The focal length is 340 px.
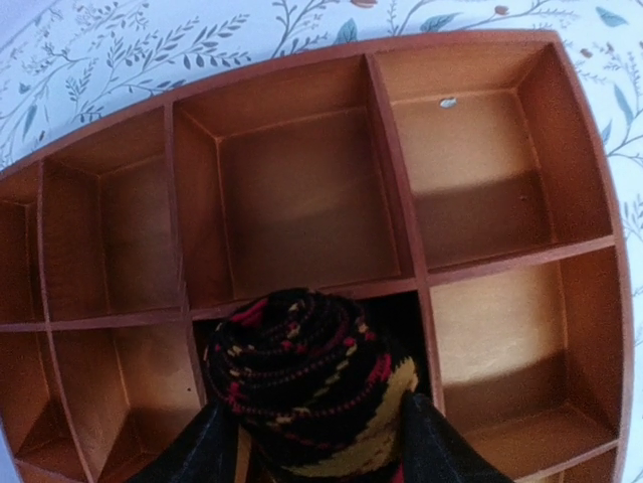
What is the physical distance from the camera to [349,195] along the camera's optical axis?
0.519ft

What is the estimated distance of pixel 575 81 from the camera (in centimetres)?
10.4

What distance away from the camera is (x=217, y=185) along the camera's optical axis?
6.50 inches

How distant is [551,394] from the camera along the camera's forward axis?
0.136m

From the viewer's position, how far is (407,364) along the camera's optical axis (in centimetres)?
9.0

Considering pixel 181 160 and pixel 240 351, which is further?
pixel 181 160

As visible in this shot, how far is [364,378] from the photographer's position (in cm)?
7.9

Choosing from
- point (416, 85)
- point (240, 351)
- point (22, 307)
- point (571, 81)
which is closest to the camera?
point (240, 351)

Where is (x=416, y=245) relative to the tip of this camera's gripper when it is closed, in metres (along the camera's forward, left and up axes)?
(0.015, -0.031, 0.049)

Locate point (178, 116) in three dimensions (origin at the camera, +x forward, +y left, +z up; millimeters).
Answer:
(130, 59, 51)

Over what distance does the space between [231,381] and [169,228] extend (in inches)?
4.47

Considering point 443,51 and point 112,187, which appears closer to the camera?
point 443,51

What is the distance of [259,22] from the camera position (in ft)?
0.584

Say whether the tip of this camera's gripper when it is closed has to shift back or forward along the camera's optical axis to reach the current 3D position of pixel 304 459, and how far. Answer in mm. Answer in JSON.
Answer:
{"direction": "back", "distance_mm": 17}

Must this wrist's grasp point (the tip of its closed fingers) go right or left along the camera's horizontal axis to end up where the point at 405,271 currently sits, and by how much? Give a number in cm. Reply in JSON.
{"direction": "right", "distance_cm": 3.4}

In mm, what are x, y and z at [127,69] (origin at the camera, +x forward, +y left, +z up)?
(189, 130, 113)

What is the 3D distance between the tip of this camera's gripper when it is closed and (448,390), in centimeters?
8.5

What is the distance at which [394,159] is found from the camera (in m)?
0.113

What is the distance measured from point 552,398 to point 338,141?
0.569 ft

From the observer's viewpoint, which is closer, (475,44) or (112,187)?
(475,44)

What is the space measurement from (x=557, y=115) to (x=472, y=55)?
47 mm

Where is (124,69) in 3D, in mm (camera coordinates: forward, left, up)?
(190, 133, 114)

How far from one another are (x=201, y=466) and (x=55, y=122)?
0.257 m

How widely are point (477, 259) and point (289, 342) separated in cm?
10.7

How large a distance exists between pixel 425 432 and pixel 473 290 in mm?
94

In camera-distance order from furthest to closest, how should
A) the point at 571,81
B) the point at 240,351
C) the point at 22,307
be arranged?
the point at 22,307
the point at 571,81
the point at 240,351

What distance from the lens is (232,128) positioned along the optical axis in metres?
0.162
